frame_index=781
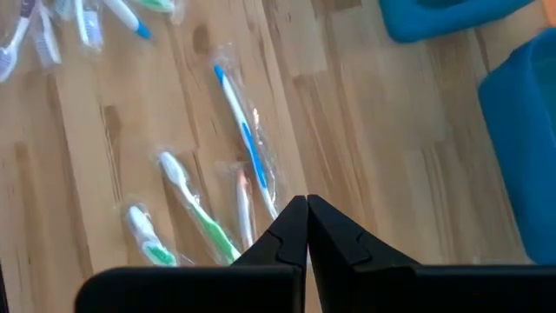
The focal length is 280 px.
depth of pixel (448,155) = 241 mm
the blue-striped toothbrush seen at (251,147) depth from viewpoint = 254 mm
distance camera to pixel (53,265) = 267 mm
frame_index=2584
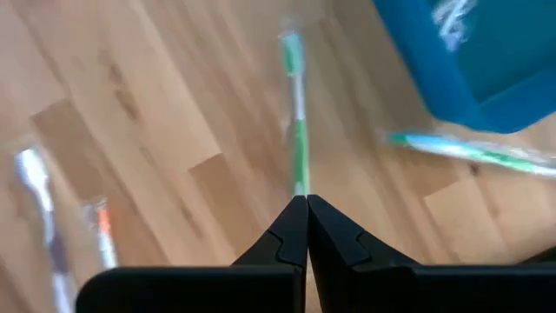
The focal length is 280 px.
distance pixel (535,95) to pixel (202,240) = 265 mm
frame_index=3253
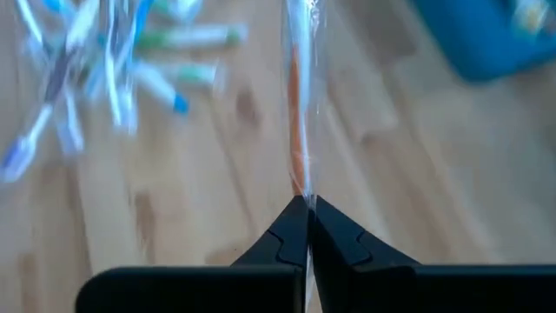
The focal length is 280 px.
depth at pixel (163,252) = 209 mm
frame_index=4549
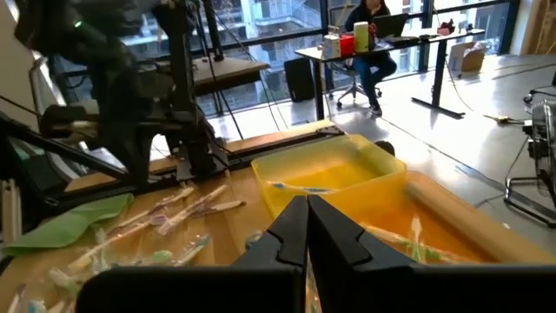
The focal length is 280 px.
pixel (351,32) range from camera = 2401 mm
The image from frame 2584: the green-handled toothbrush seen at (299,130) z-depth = 227 mm
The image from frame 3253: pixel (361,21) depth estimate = 245 mm
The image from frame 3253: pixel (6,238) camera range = 225 mm
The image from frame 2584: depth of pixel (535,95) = 185 mm
